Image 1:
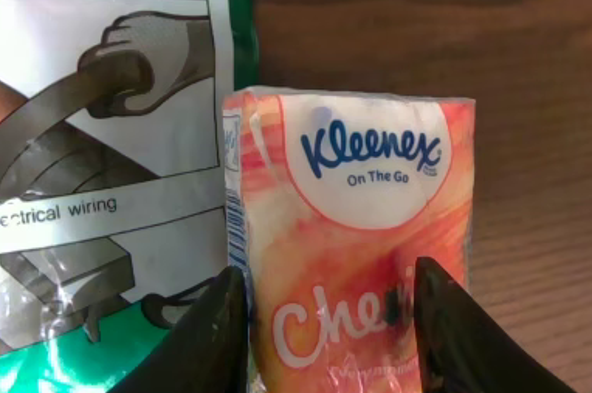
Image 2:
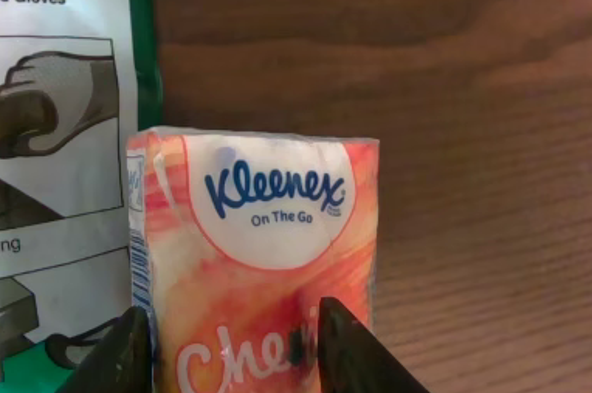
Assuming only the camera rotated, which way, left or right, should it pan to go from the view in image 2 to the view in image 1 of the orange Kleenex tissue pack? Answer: left
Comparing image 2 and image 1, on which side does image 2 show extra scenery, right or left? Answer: right
